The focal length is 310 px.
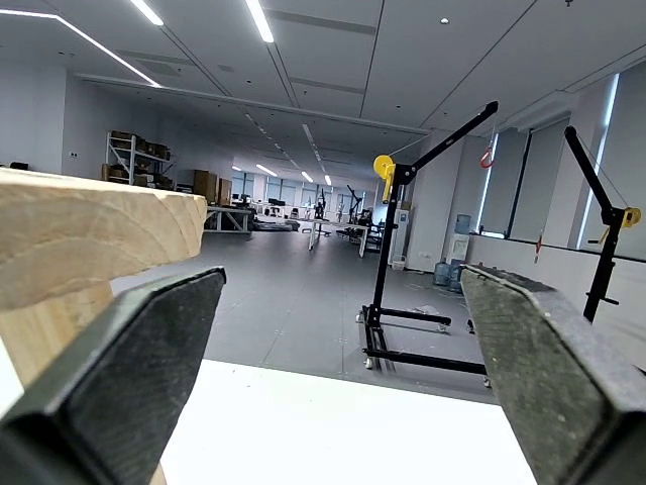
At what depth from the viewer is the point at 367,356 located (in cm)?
203.5

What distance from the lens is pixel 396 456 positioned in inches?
12.44

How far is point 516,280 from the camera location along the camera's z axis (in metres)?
0.076

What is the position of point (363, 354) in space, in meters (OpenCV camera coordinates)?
(0.239, 0.662, 2.096)

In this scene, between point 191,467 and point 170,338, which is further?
point 191,467

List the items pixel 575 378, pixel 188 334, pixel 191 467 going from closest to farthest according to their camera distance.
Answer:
pixel 575 378 < pixel 188 334 < pixel 191 467

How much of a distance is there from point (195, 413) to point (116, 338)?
338mm

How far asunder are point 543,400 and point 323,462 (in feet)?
0.950

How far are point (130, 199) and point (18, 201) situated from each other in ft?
0.102

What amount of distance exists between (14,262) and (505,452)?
1.436ft

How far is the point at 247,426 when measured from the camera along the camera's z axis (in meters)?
0.327

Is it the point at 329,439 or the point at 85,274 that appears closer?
the point at 85,274

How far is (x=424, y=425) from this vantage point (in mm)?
367

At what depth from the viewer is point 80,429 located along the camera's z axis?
0.049 m

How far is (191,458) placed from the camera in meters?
0.281

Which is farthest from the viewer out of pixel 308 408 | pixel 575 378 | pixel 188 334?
pixel 308 408

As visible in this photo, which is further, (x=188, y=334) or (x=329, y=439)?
(x=329, y=439)

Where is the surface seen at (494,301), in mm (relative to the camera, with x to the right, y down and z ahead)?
(44, 12, 81)

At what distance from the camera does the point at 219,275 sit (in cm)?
9.9

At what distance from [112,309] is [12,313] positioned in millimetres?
58

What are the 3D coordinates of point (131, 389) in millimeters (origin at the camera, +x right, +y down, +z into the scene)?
(-39, 26, 60)

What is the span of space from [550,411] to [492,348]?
22 mm

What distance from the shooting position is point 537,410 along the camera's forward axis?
6.6 cm
